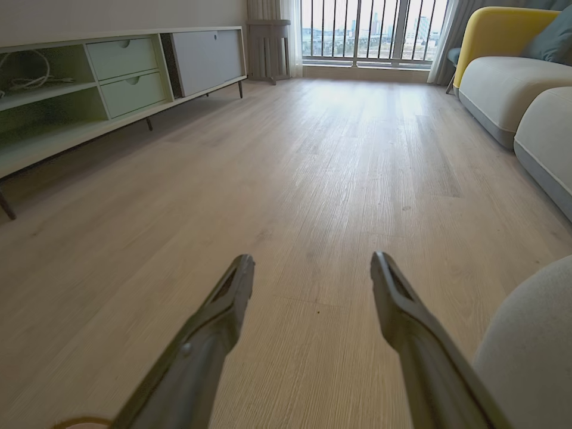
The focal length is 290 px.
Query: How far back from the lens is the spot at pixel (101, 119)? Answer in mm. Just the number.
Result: 1325
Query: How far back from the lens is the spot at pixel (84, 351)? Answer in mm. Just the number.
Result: 610
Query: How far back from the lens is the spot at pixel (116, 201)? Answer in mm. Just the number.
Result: 1117
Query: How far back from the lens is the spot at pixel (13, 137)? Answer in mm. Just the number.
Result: 1189
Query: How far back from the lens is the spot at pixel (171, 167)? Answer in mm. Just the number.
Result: 1365
